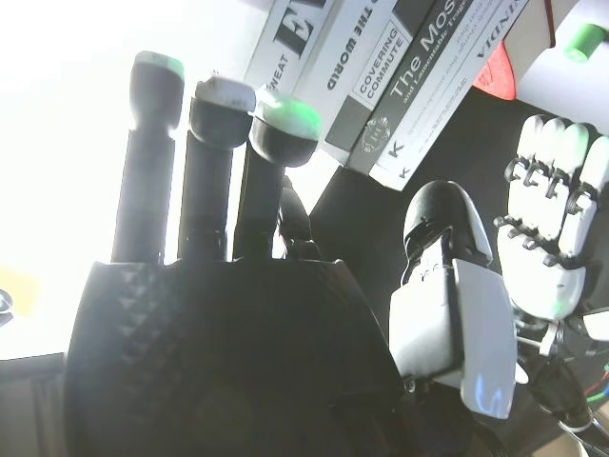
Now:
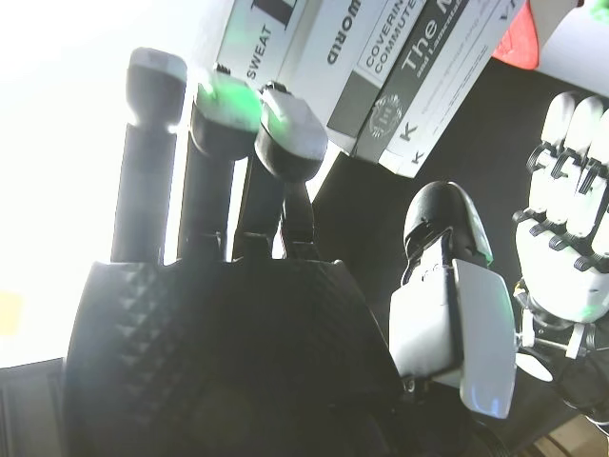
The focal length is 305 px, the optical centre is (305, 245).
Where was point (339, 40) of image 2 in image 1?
[337, 70]
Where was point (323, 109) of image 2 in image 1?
[322, 126]
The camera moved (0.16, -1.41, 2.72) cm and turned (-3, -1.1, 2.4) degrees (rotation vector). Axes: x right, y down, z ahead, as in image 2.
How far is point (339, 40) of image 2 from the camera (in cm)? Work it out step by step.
Same point in image 1: (337, 70)
Lens distortion: small
Without the rotation = (337, 70) rotated by (3, 1.1, -2.4) degrees = (336, 46)
Disparity in y = 46 − 40 = 6 px, too small to triangulate
Estimated depth ≈ 14.5 cm
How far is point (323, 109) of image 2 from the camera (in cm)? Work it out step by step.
Same point in image 1: (322, 126)
Lens distortion: small
Without the rotation = (322, 126) rotated by (3, 1.1, -2.4) degrees = (323, 106)
Disparity in y = 106 − 109 = -3 px, too small to triangulate
Estimated depth ≈ 16.7 cm
